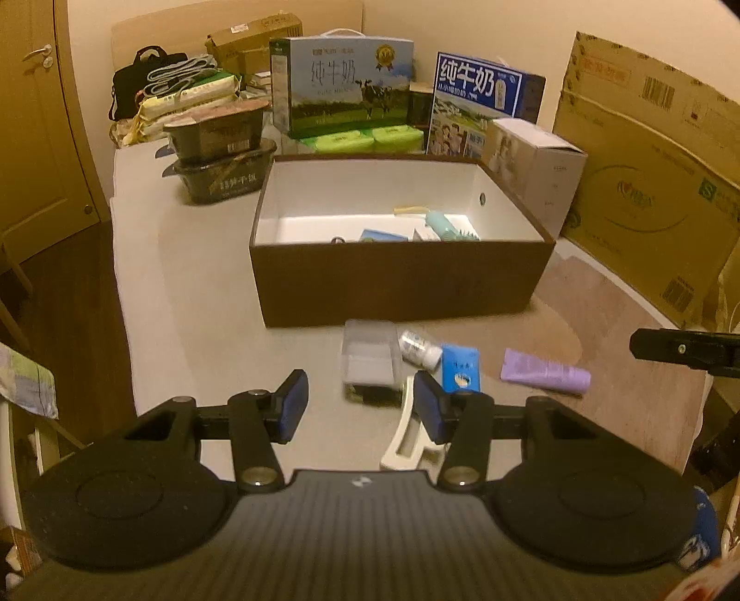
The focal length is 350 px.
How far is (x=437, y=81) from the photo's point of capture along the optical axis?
64.0 cm

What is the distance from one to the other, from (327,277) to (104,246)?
4.849 ft

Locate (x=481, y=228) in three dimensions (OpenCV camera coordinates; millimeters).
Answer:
(200, -109, 545)

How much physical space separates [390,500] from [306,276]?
299 mm

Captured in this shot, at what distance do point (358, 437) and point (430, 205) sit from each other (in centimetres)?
41.3

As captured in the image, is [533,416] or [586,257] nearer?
[533,416]

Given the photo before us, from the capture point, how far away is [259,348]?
1.217 ft

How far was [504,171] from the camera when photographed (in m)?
0.510

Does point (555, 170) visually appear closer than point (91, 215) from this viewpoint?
Yes

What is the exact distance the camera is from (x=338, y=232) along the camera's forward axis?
540mm

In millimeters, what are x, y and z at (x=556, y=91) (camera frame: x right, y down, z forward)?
(642, -665, 858)

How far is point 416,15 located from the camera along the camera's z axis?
1222 millimetres

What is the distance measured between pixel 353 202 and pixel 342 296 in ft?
0.794

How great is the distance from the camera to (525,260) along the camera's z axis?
0.365m

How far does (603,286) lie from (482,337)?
0.286m

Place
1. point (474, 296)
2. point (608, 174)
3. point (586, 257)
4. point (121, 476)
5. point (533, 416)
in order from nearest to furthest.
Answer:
point (121, 476)
point (533, 416)
point (474, 296)
point (608, 174)
point (586, 257)

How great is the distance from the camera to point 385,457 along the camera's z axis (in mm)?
265

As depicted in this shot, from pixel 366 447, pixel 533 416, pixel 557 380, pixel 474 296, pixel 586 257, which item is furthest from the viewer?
pixel 586 257

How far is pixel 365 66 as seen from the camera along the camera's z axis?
22.26 inches

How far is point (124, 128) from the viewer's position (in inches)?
40.51

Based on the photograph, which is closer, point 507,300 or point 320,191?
point 507,300

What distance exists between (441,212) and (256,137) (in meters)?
0.375

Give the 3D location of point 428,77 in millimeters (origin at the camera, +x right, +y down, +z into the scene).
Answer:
(312, -1002, 1362)
